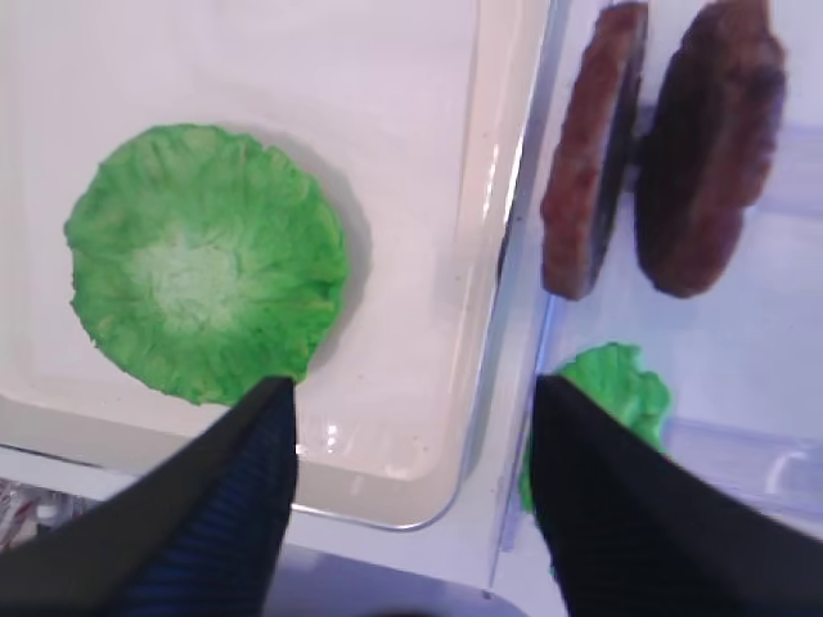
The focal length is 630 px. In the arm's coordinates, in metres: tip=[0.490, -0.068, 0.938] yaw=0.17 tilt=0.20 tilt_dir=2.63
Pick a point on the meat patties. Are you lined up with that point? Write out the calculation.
Meat patties: pixel (662, 148)
Going straight down, the gripper lands at: (467, 261)
Error right in the picture ~ 0.065 m
Error up in the picture ~ 0.050 m
Picture right, in the arm's axes = (cos(yaw), sin(yaw)) = (cos(0.17), sin(0.17)) = (0.986, 0.169)
Picture up, in the arm's axes = (-sin(yaw), cos(yaw)) = (-0.169, 0.986)
Move = error right * picture right + error up * picture up = 0.065 * (0.986, 0.169) + 0.050 * (-0.169, 0.986) = (0.056, 0.060) m
Goal = tip + move = (0.490, -0.068) + (0.056, 0.060) = (0.546, -0.008) m
Distance to move = sqrt(0.056**2 + 0.060**2) = 0.082 m
Lined up (within 0.02 m)? 0.082 >= 0.02, so no
